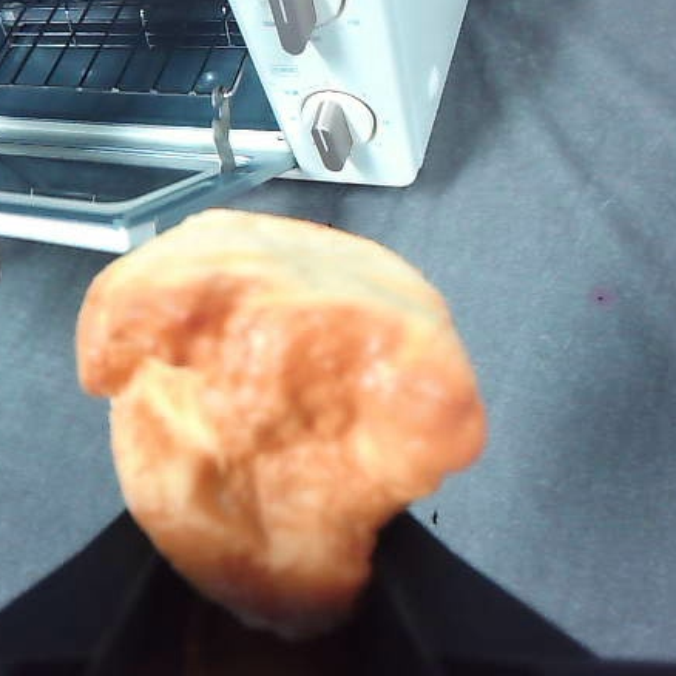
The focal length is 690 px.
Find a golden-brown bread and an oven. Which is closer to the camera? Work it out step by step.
Golden-brown bread: at (272, 414), depth ≈ 7.5 cm
Oven: at (403, 74), depth ≈ 30.4 cm
Compare the depths: 7.5 < 30.4
Closer: golden-brown bread
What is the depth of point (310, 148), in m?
0.357
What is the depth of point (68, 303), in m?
0.428
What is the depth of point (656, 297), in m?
0.327
